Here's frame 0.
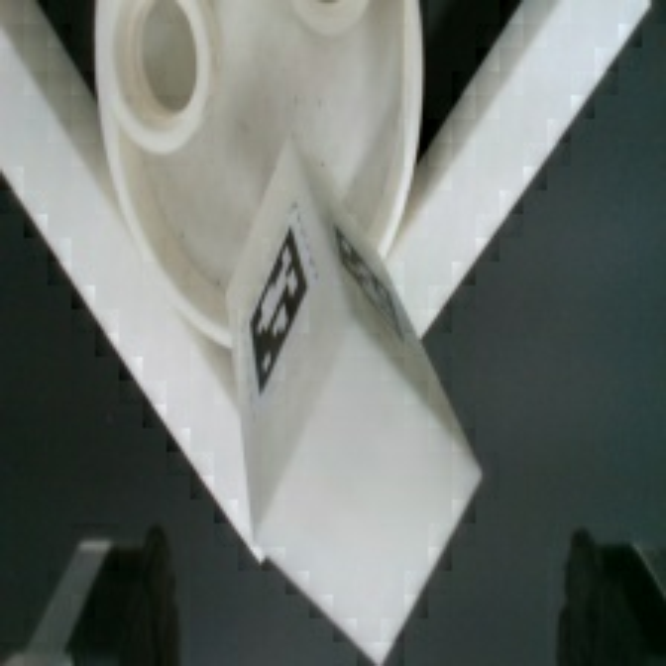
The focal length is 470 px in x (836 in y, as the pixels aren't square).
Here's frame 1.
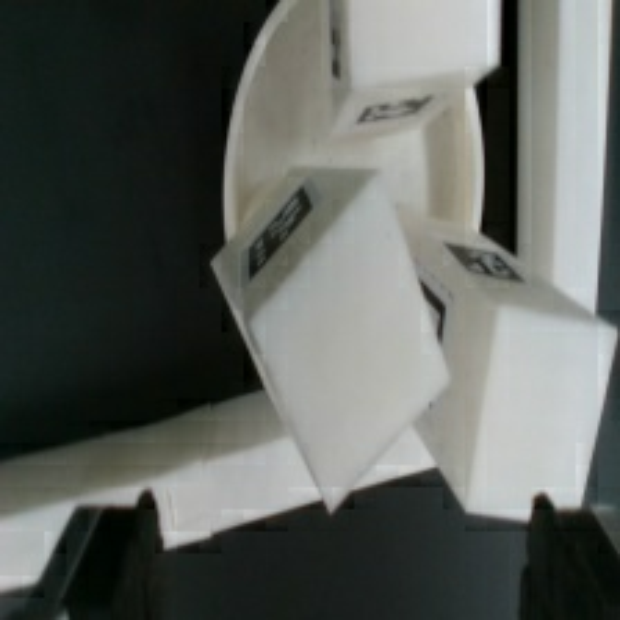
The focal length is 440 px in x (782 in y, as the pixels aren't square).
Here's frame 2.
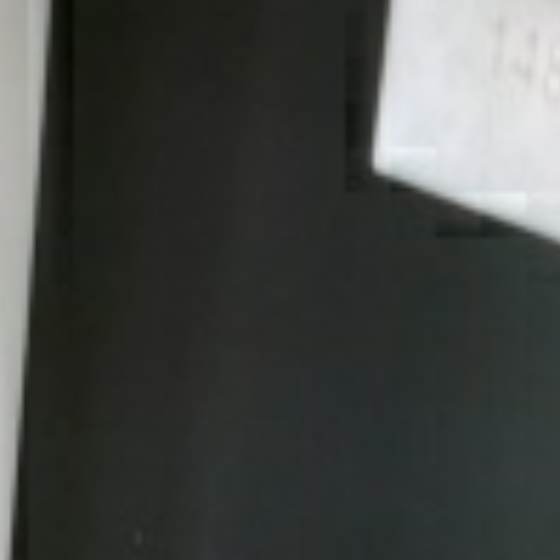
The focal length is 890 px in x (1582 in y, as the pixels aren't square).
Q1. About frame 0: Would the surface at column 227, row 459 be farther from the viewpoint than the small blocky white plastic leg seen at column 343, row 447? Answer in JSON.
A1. {"result": true}

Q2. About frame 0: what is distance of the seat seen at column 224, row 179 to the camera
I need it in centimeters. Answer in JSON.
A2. {"result_cm": 17.5}

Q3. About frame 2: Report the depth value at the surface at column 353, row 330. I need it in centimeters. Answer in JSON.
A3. {"result_cm": 16.0}

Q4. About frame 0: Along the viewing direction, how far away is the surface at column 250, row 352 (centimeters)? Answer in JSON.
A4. {"result_cm": 12.9}

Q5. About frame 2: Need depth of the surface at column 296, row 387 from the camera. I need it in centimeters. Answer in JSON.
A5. {"result_cm": 16.4}

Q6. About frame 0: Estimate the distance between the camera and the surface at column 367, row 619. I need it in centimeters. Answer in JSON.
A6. {"result_cm": 10.7}

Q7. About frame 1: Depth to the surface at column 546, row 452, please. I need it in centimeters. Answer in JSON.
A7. {"result_cm": 12.4}

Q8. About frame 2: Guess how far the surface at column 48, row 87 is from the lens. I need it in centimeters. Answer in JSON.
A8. {"result_cm": 15.9}

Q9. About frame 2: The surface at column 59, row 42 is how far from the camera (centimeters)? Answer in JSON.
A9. {"result_cm": 15.7}

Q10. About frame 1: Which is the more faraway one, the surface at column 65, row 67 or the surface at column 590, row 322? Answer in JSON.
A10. {"result": "surface at column 65, row 67"}

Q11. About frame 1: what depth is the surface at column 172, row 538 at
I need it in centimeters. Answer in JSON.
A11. {"result_cm": 18.8}

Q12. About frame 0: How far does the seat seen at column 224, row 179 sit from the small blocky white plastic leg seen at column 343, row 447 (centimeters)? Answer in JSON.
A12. {"result_cm": 9.9}

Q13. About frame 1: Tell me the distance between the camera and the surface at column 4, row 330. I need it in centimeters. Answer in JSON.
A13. {"result_cm": 19.5}

